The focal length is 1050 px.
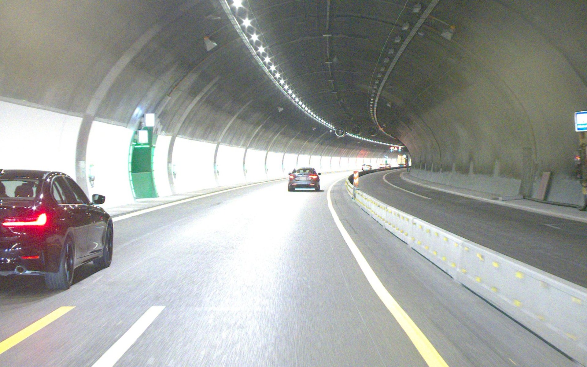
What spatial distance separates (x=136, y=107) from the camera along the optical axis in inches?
1551

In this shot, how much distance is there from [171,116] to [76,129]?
649 inches

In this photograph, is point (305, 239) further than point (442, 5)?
No

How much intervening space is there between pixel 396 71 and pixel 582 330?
58388 millimetres

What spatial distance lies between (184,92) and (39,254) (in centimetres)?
3630

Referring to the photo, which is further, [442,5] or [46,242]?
[442,5]

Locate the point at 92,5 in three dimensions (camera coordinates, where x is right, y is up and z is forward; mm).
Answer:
(-4861, 4220, 25569)

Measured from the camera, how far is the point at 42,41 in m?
24.3

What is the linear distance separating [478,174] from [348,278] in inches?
2008

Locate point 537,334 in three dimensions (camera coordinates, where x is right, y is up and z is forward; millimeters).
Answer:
(2227, -1384, 9464)

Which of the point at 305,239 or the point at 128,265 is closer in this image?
the point at 128,265

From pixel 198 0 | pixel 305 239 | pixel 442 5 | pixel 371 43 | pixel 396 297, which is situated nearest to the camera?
pixel 396 297

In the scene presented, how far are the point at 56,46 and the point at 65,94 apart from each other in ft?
12.0

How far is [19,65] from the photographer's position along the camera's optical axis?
2390 centimetres

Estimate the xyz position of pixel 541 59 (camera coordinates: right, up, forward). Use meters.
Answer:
(8.77, 4.21, 36.76)

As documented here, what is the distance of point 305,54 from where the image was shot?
2400 inches

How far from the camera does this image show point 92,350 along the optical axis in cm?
860

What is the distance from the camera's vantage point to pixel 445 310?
11.1m

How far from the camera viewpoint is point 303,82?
260ft

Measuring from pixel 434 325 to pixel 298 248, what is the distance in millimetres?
9399

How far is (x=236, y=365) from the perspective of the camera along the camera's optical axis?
7.95 meters

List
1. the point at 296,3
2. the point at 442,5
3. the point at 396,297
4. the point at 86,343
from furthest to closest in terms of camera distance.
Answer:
the point at 296,3
the point at 442,5
the point at 396,297
the point at 86,343

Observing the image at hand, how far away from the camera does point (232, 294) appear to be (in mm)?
12454
